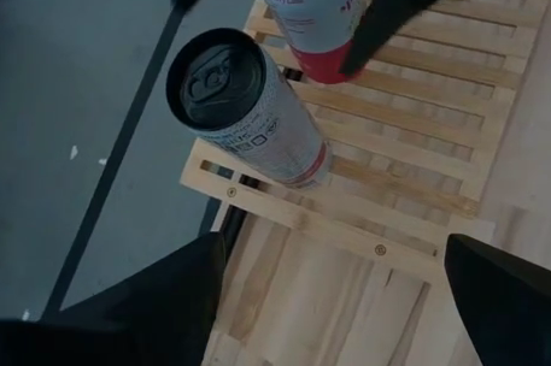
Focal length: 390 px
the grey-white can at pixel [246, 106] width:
1.9 in
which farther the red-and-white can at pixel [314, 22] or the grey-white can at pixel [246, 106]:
The red-and-white can
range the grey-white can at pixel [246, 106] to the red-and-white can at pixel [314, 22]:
4.0 in
